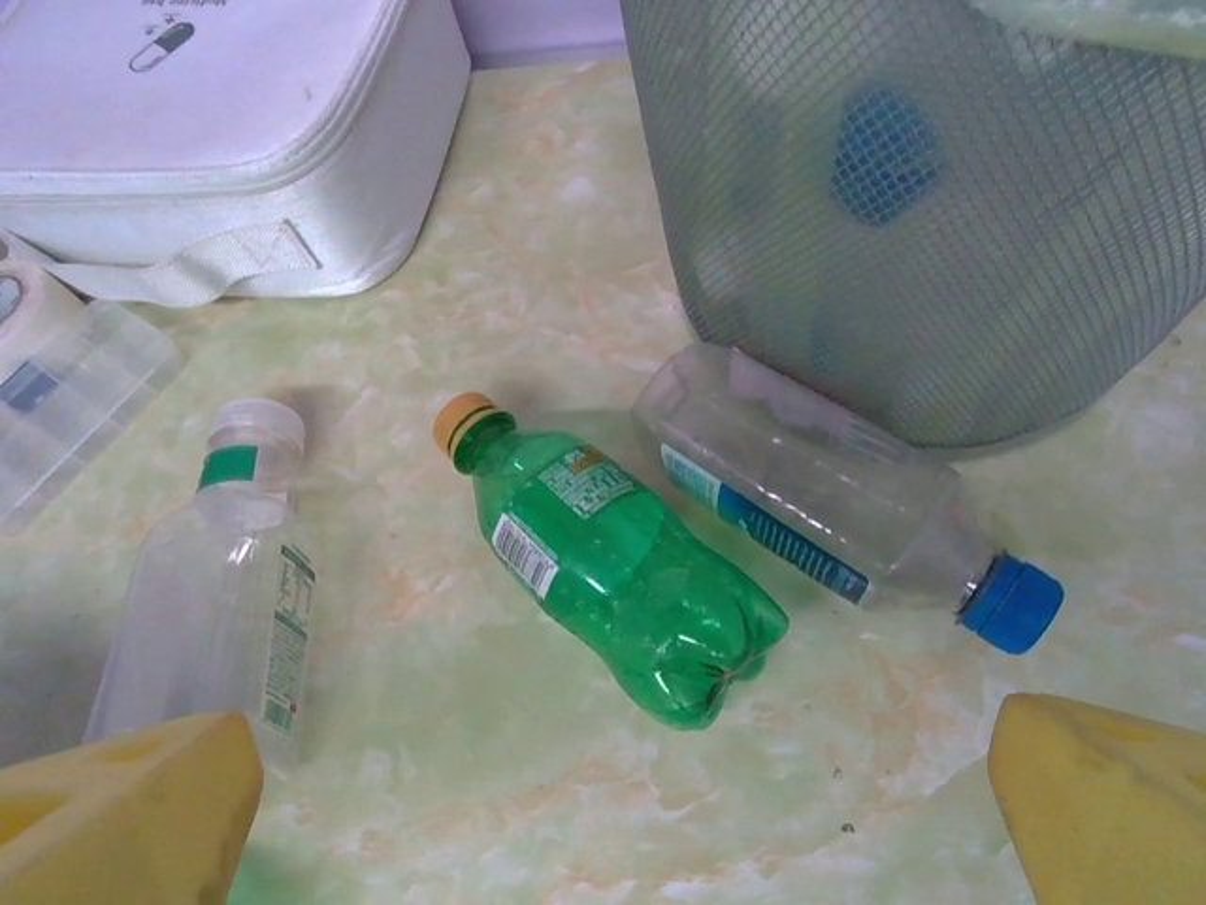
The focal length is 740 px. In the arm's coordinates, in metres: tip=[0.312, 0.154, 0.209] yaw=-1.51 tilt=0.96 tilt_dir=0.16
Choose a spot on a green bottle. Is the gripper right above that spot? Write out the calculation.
Green bottle: pixel (675, 621)
Spot straight below the gripper: (709, 824)
Error right in the picture: about -0.003 m
Error up in the picture: about 0.058 m
Picture right, in the arm's axes = (cos(yaw), sin(yaw)) = (cos(-1.51), sin(-1.51)) = (0.061, -0.998)
Picture up, in the arm's axes = (-sin(yaw), cos(yaw)) = (0.998, 0.061)
Move = error right * picture right + error up * picture up = -0.003 * (0.061, -0.998) + 0.058 * (0.998, 0.061) = (0.058, 0.007) m
New position = tip + move = (0.312, 0.154) + (0.058, 0.007) = (0.370, 0.161) m
Distance to move = sqrt(0.058^2 + 0.007^2) = 0.058 m
Lined up (within 0.02 m)? 0.058 >= 0.02, so no
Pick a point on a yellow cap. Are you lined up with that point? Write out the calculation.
Yellow cap: pixel (466, 410)
Spot straight below the gripper: (709, 824)
Error right in the picture: about -0.084 m
Error up in the picture: about 0.153 m
Picture right, in the arm's axes = (cos(yaw), sin(yaw)) = (cos(-1.51), sin(-1.51)) = (0.061, -0.998)
Picture up, in the arm's axes = (-sin(yaw), cos(yaw)) = (0.998, 0.061)
Move = error right * picture right + error up * picture up = -0.084 * (0.061, -0.998) + 0.153 * (0.998, 0.061) = (0.148, 0.093) m
New position = tip + move = (0.312, 0.154) + (0.148, 0.093) = (0.460, 0.247) m
Distance to move = sqrt(0.148^2 + 0.093^2) = 0.175 m
Lined up (within 0.02 m)? 0.175 >= 0.02, so no
